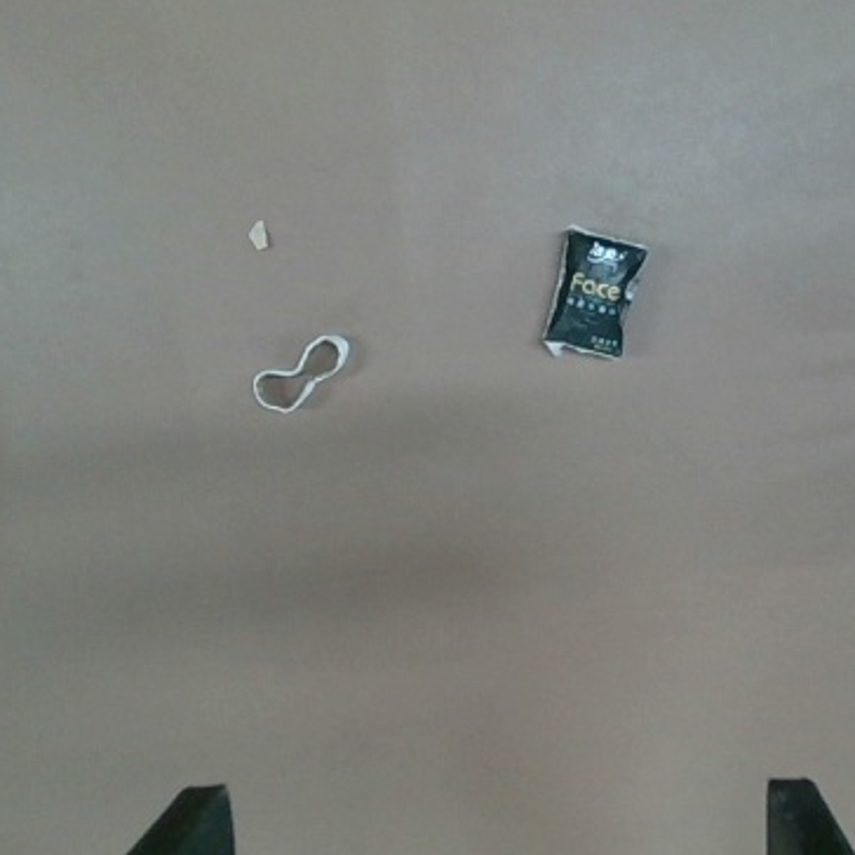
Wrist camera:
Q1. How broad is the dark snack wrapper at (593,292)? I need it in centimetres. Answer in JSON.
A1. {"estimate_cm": 5}

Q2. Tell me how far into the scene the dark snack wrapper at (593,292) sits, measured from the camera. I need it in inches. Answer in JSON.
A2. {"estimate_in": 23}

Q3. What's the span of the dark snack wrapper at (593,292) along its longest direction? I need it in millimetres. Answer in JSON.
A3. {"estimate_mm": 74}

